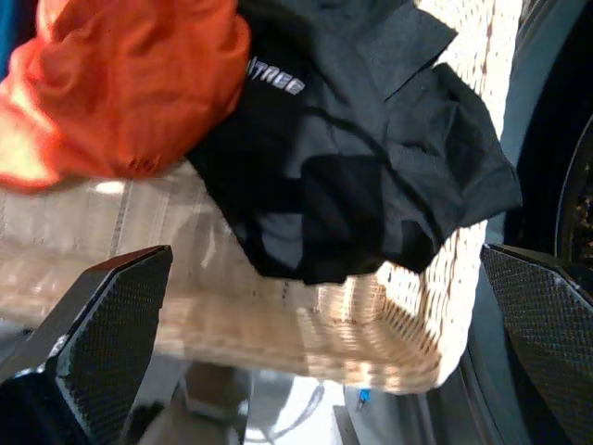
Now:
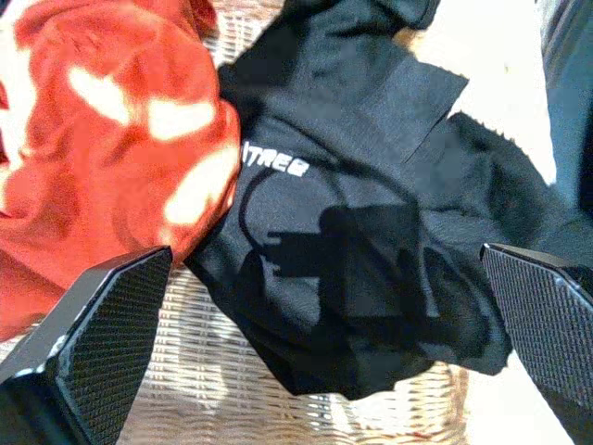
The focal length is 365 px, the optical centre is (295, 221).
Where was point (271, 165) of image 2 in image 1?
[271, 81]
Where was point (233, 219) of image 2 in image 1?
[232, 121]
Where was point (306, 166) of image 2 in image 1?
[302, 86]
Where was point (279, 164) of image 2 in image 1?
[279, 81]
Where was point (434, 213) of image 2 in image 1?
[400, 147]
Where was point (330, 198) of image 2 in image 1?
[317, 121]
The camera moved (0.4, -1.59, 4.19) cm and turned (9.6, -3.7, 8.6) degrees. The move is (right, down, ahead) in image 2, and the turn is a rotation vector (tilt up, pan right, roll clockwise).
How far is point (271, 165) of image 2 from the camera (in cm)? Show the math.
Same point in image 1: (271, 81)
Lens distortion: small
Without the rotation = (271, 81) rotated by (-9.6, 3.7, -8.6) degrees = (280, 151)
Disparity in y = 151 - 165 = -14 px
Pixels from centre = 151 - 221 = -70 px
Depth = (focal length · move down - pixels from centre · move ahead) / disparity = (365 · (-1.59) - (-70) · 4.19) / (-14) = (-580.35 - (-293.3)) / (-14) = -287.05 / (-14) = 20.5 cm
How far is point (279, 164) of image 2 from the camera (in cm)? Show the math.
Same point in image 1: (279, 81)
Lens distortion: small
Without the rotation = (279, 81) rotated by (-9.6, 3.7, -8.6) degrees = (287, 150)
Disparity in y = 150 - 164 = -14 px
Pixels from centre = 150 - 221 = -71 px
Depth = (focal length · move down - pixels from centre · move ahead) / disparity = (365 · (-1.59) - (-71) · 4.19) / (-14) = (-580.35 - (-297.49)) / (-14) = -282.86 / (-14) = 20.2 cm
